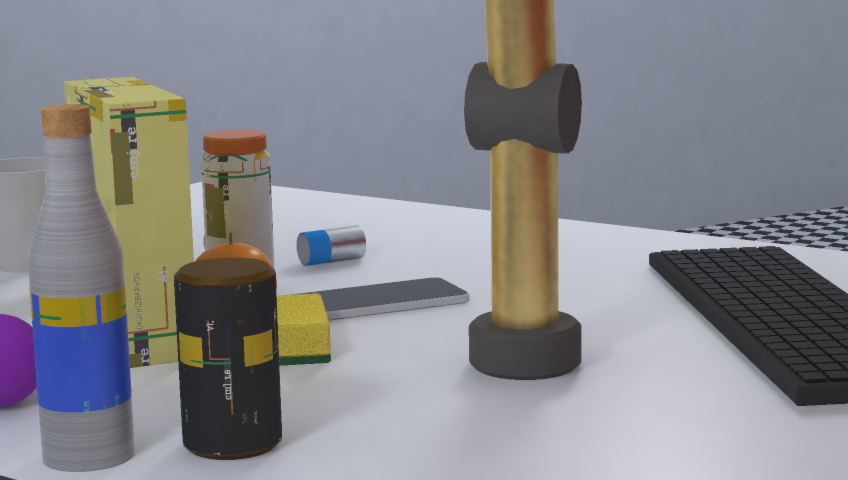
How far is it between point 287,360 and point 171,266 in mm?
116

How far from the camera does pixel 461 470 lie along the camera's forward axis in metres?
1.034

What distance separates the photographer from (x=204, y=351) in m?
1.043

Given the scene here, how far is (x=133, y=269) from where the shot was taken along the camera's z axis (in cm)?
125.3

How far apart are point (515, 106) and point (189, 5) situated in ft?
9.672

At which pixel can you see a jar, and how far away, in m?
[237,189], 1.426 m

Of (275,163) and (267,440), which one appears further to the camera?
(275,163)

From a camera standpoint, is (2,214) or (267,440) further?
(2,214)

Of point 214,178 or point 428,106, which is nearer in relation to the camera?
point 214,178

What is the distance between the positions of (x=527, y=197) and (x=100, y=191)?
340mm

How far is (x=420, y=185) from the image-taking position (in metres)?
4.421

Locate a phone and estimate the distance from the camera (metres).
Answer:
(390, 297), 1.434 metres

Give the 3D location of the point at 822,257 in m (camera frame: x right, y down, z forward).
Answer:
(0.388, 0.017, 1.587)

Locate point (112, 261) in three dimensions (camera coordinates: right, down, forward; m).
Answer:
(-0.197, 0.014, 1.031)

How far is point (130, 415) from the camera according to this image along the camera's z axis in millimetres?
1064

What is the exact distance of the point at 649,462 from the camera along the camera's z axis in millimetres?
1042

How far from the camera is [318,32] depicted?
4.196m

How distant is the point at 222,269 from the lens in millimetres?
1057

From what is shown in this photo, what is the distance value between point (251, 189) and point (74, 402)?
42.8 centimetres
